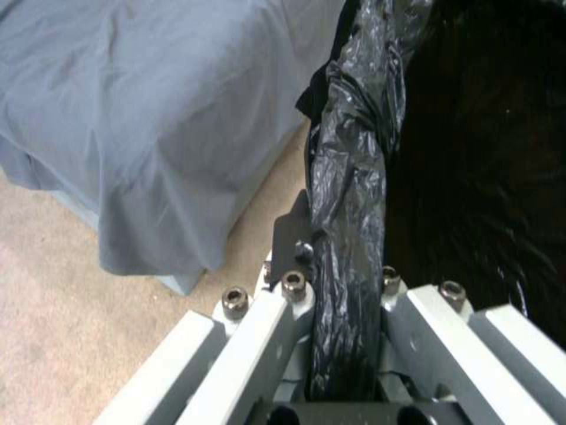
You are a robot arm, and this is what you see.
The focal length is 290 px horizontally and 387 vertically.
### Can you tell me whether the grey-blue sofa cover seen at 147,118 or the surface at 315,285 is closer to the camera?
surface at 315,285

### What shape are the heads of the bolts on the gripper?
The bolt heads are round, with a socket in the middle.

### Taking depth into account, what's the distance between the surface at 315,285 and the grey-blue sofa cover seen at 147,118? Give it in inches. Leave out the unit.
11.9

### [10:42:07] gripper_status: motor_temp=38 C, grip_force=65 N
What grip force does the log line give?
The log gives a grip force of 65 N.

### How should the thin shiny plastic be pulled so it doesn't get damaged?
Gently, to avoid tearing it.

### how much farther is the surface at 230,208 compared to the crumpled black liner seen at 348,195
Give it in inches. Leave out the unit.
13.7

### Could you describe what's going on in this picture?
A gripper with pale metal bars is at the bottom of the view, with a bunched length of shiny black plastic running between its two sides. A grey-blue cloth is draped over something on the left, above a beige floor. More dark plastic fills the right side.

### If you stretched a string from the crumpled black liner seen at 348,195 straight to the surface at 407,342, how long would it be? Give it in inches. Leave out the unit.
1.6

